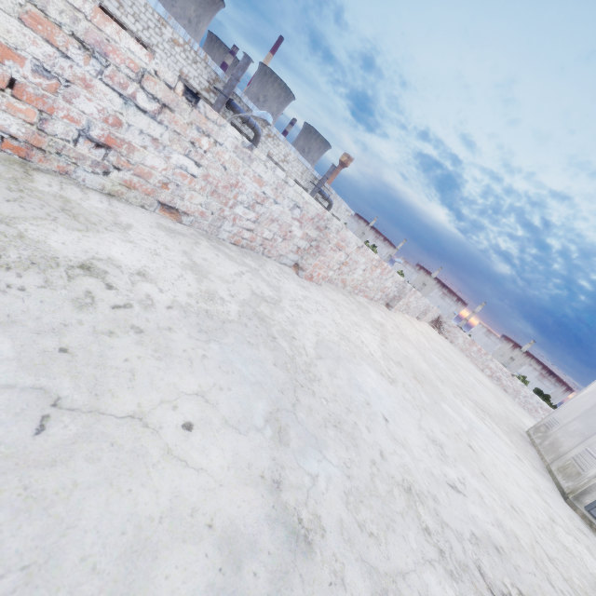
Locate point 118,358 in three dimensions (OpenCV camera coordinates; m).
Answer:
(-0.59, 0.20, 0.98)

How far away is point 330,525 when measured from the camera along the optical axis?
40.6 inches

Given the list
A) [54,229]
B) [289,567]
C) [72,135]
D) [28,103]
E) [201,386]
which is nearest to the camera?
[289,567]

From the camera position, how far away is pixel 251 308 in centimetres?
199

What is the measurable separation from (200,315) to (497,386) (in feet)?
49.0

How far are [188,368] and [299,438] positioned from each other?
558mm

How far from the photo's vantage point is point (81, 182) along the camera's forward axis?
1.73 metres

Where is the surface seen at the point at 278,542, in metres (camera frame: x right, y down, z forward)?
(-0.06, 0.71, 0.86)

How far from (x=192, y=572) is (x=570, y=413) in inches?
317

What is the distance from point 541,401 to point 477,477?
45.5 feet

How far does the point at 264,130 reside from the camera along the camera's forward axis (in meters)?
24.0

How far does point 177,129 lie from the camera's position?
184cm

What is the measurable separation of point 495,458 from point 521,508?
0.75m

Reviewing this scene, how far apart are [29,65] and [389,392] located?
2.97 meters

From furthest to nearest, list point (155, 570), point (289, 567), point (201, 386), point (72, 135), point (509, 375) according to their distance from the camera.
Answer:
point (509, 375)
point (72, 135)
point (201, 386)
point (289, 567)
point (155, 570)

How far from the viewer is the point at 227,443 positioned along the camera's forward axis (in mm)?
1009

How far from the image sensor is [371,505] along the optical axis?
1.26 meters

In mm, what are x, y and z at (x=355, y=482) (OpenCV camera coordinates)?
(251, 809, 1305)

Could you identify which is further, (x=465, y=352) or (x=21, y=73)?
(x=465, y=352)

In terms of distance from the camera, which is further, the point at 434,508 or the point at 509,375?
the point at 509,375

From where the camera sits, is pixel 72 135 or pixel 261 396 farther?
pixel 72 135

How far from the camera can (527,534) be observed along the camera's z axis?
7.18 feet

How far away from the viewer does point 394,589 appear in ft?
3.31
